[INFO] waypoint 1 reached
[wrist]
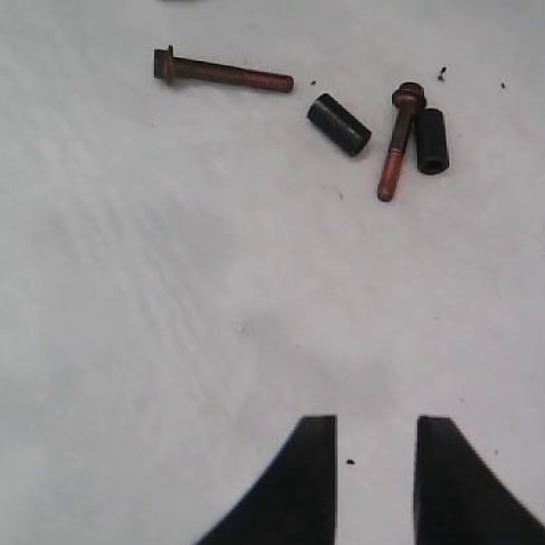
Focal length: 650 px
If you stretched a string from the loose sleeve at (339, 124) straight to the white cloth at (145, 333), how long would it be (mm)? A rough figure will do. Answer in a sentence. The distance of the loose sleeve at (339, 124) from the white cloth at (145, 333) is about 153 mm.
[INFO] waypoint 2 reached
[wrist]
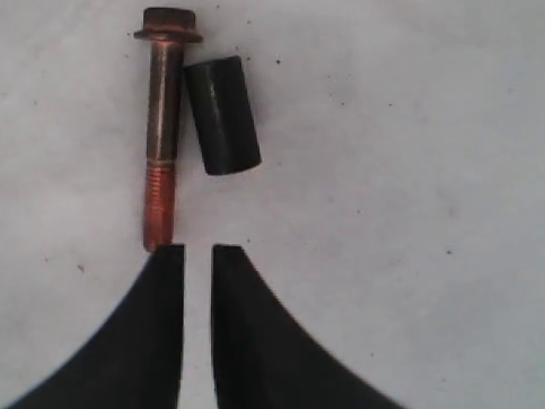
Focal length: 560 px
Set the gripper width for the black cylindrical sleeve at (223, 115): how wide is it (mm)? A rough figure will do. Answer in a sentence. The width across the black cylindrical sleeve at (223, 115) works out to 17 mm.
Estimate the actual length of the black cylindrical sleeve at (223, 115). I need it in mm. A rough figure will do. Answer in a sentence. The object referred to as the black cylindrical sleeve at (223, 115) is roughly 33 mm long.
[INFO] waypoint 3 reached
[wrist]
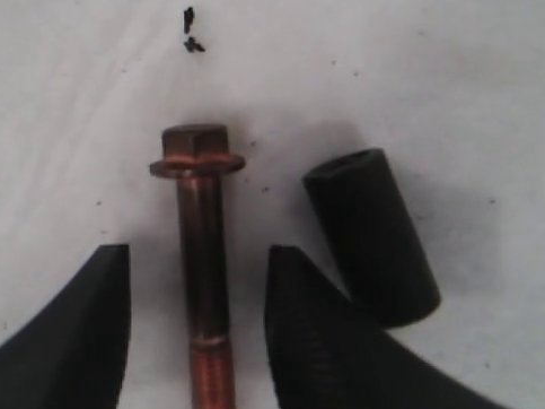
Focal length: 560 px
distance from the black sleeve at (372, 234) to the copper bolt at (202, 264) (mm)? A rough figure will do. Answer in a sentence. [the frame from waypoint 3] As the crow flies, the black sleeve at (372, 234) to the copper bolt at (202, 264) is 35 mm.
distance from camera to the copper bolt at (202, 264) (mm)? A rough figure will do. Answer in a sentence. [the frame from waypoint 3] The camera's distance to the copper bolt at (202, 264) comes out to 115 mm.
